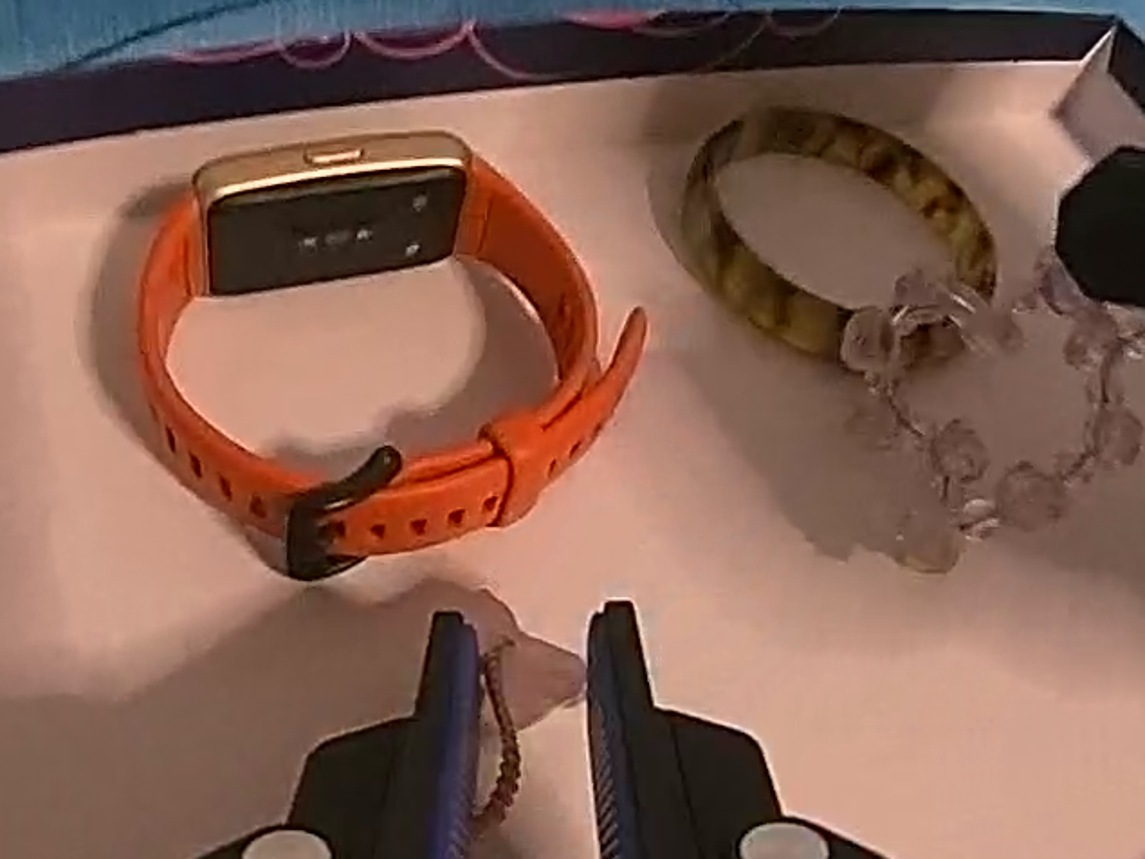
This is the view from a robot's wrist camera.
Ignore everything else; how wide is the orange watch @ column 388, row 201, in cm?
6.7
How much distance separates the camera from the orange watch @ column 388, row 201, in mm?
165
